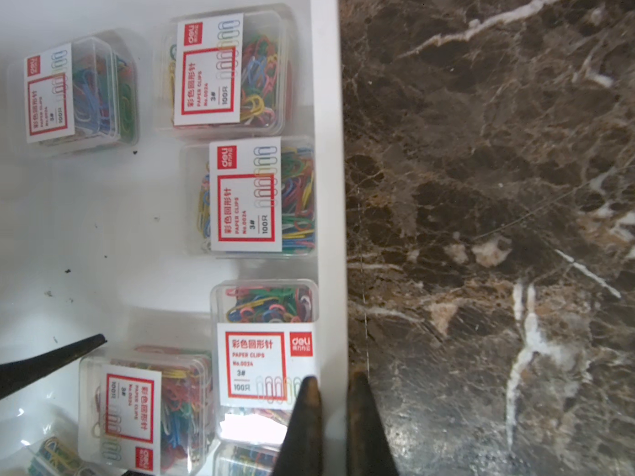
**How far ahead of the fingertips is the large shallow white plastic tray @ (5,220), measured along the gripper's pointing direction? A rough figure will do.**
Approximately 0.11 metres.

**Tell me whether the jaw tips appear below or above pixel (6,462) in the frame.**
Above.

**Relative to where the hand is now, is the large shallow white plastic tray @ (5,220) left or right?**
Left!

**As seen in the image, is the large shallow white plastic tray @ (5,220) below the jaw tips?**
No.

